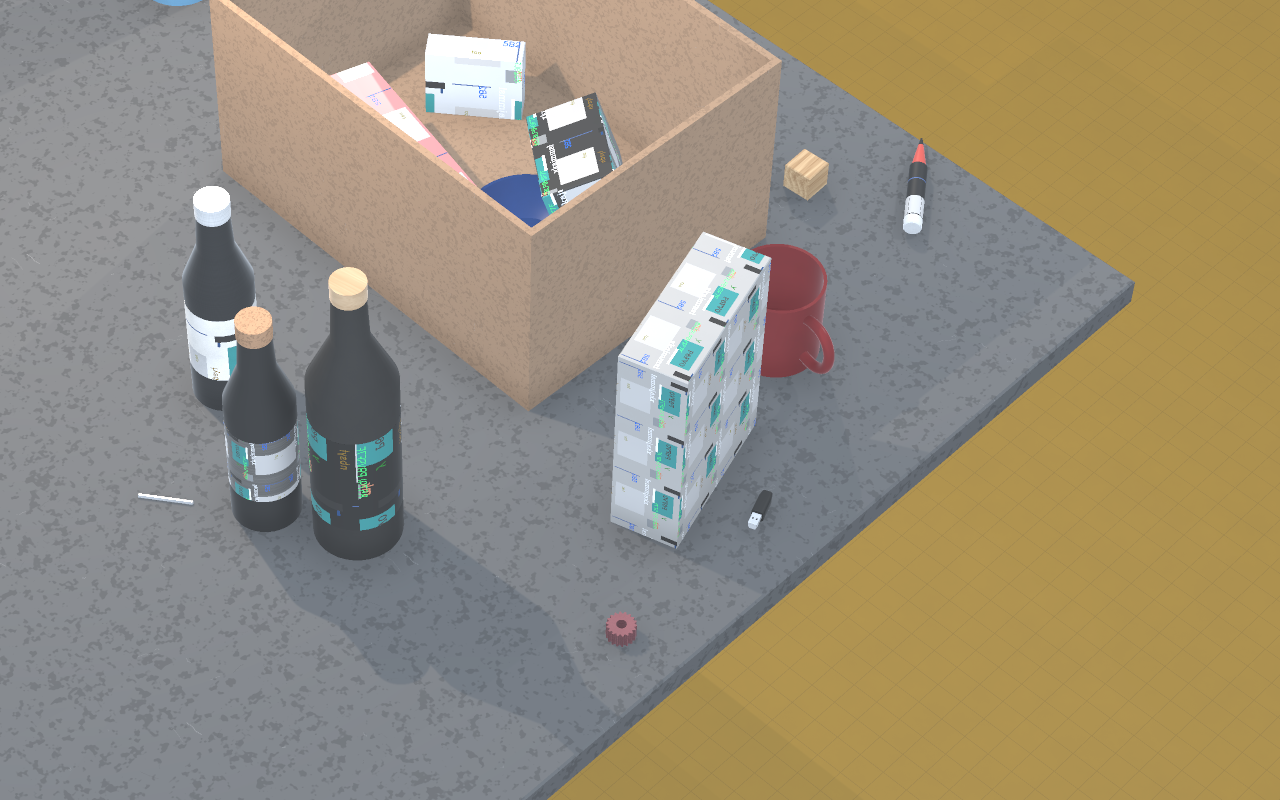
Estimate the true distance between the point at (418,213) and the point at (931,97). (in feet)
approx. 4.4ft
what depth is the point at (418,213) at
(in feet)
approx. 9.5ft
Work out how far the mug at (795,313) is from the camera's viewpoint. (in feet)
approx. 9.6ft
